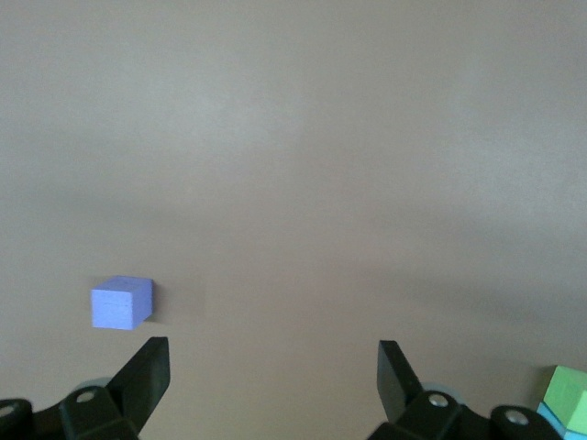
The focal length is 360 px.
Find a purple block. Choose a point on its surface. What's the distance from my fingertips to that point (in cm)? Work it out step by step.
Where the fingertips would meet: at (274, 358), depth ≈ 16.4 cm
Purple block: at (122, 303), depth ≈ 50.4 cm
Ahead = object depth − fingertip depth = 50.4 − 16.4 = 34.0 cm
Right of the fingertips ≈ -23.8 cm
Down from the fingertips ≈ 5.2 cm
Total distance = √(ahead² + right² + down²) = √(34.0² + (-23.8)² + 5.2²) = 41.8 cm
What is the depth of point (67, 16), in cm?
50.5
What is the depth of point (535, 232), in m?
0.493
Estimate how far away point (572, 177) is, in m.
0.476
